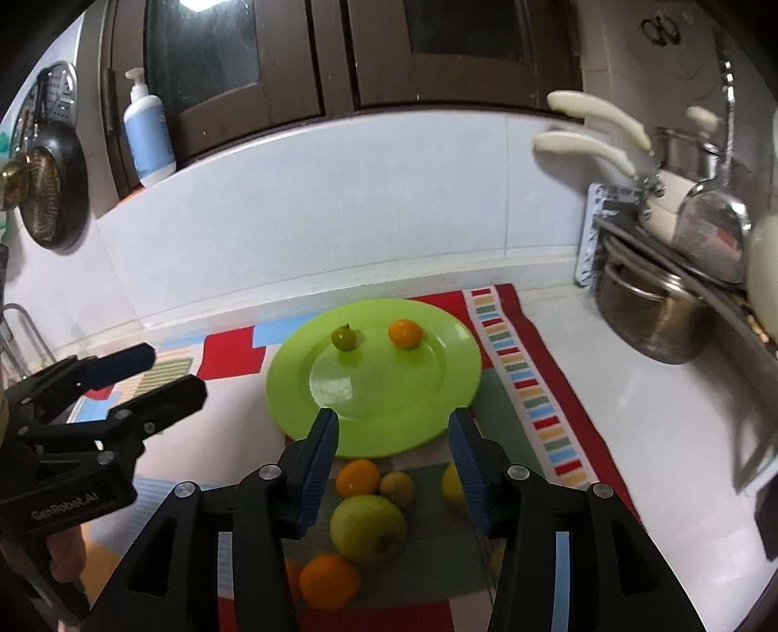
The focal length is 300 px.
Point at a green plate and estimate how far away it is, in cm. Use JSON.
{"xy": [393, 398], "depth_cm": 28.1}
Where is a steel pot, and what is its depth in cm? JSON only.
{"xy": [646, 304], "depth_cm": 25.1}
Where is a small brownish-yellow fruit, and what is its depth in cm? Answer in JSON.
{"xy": [398, 488], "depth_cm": 19.3}
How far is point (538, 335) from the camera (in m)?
0.326
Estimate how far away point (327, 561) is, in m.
0.142
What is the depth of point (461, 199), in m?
0.339
